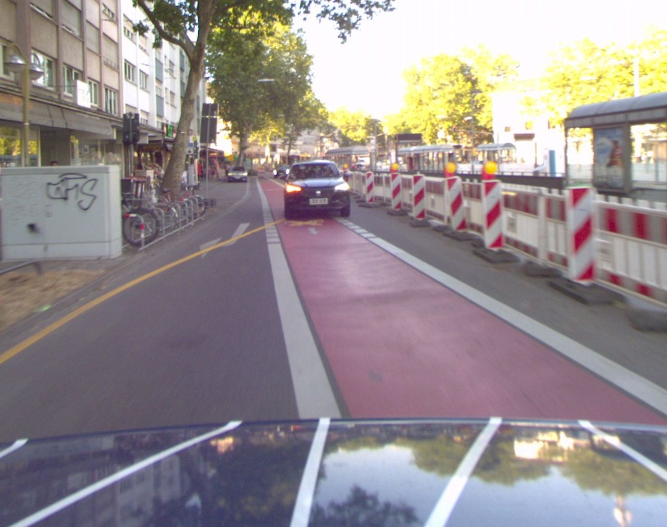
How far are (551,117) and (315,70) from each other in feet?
101

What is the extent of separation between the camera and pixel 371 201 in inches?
671

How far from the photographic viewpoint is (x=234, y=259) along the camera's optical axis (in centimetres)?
909

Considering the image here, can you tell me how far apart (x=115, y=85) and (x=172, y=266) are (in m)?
23.5

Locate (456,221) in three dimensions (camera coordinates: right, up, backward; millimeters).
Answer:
(2340, 840, -9712)

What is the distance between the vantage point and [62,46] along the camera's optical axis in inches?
768

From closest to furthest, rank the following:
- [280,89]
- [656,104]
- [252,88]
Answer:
[656,104] → [252,88] → [280,89]

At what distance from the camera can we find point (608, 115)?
1379cm

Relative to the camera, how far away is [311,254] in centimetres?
907

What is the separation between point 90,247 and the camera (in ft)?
26.2

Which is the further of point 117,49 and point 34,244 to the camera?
point 117,49

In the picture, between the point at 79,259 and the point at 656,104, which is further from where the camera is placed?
the point at 656,104

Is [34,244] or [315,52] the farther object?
[315,52]

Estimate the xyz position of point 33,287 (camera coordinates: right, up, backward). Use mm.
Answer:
(-3934, -276, -6739)

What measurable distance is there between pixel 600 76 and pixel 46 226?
201 ft

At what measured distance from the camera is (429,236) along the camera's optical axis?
35.0 feet

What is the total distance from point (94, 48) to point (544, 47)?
56890 mm

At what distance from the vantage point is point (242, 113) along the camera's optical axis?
153 feet

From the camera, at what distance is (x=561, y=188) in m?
16.4

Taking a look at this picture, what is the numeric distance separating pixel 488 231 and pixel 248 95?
44242 mm

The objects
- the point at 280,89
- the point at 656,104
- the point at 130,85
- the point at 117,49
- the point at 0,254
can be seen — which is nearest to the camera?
the point at 0,254

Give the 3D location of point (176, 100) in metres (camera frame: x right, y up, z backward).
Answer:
(-15.02, 15.46, -45.89)

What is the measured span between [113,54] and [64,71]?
812cm
